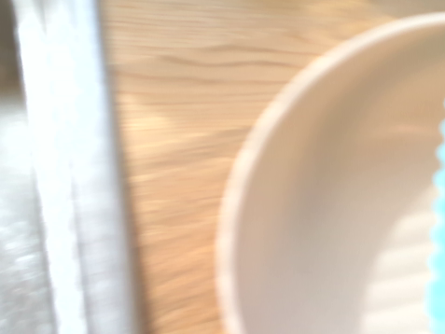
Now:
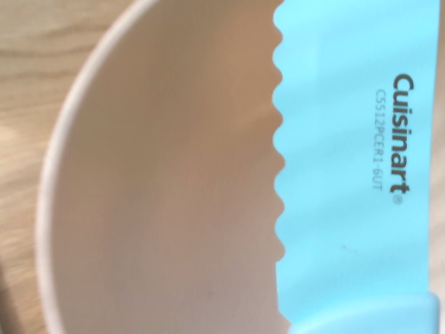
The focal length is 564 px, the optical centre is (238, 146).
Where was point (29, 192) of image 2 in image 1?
[172, 174]
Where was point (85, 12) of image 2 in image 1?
[239, 35]
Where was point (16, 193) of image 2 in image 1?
[162, 173]
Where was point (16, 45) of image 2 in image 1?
[181, 53]
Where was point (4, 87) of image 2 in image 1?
[166, 85]
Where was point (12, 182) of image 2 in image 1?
[160, 163]
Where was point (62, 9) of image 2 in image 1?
[222, 30]
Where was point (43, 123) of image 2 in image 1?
[191, 120]
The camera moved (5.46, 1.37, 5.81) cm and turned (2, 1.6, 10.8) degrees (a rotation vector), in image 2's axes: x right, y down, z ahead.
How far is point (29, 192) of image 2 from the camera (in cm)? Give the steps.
In image 1: (172, 174)
Lens distortion: small
Corrected for the turn = (172, 174) rotated by (-2, -1.6, -10.8) degrees = (164, 207)
Shift in x = 164 − 29 = 135 px
Pixels from centre = 164 − 238 = -74 px
Depth = (focal length × move right − pixels from centre × move ahead) ÷ shift = (564 × 5.46 − (-74) × 5.81) ÷ 135 = (3079.44 − (-429.94)) ÷ 135 = 3509.38 ÷ 135 = 26.0 cm
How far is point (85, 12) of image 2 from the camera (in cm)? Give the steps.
In image 1: (239, 35)
Lens distortion: small
Corrected for the turn = (239, 35) rotated by (-2, -1.6, -10.8) degrees = (205, 58)
Shift in x = 205 − 85 = 120 px
Pixels from centre = 205 − 238 = -33 px
Depth = (focal length × move right − pixels from centre × move ahead) ÷ shift = (564 × 5.46 − (-33) × 5.81) ÷ 120 = (3079.44 − (-191.73)) ÷ 120 = 3271.17 ÷ 120 = 27.3 cm
